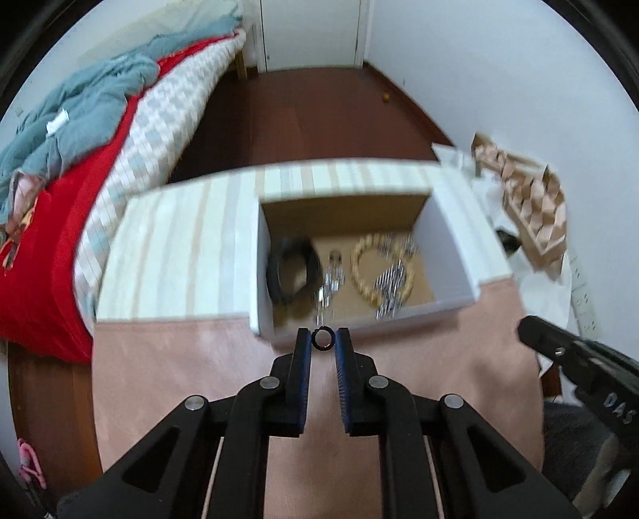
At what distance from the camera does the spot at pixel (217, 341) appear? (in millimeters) 224 millimeters
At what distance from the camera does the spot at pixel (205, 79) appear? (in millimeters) 586 millimeters
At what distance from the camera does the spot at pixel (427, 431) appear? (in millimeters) 65 millimeters
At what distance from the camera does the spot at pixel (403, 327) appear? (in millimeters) 227 millimeters
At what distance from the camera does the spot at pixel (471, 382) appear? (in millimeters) 207 millimeters
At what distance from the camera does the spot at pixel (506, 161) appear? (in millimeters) 620 millimeters
